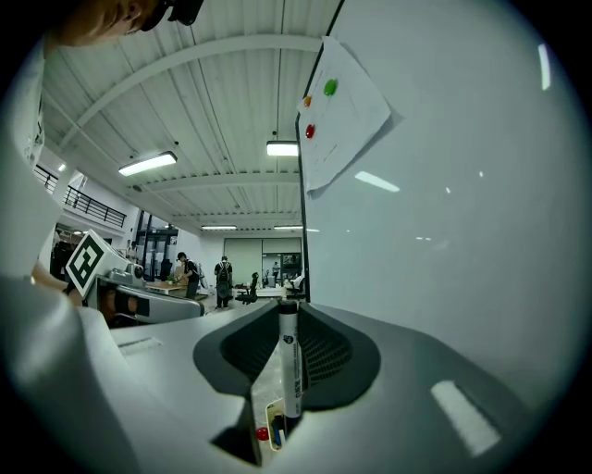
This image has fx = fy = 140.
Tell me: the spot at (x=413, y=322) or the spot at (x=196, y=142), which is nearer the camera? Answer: The spot at (x=413, y=322) is nearer the lens.
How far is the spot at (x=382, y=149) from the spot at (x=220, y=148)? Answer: That's roughly 92.3 in.
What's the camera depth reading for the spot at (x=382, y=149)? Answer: Looks like 4.0 in.
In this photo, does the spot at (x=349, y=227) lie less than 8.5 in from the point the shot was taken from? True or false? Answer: True
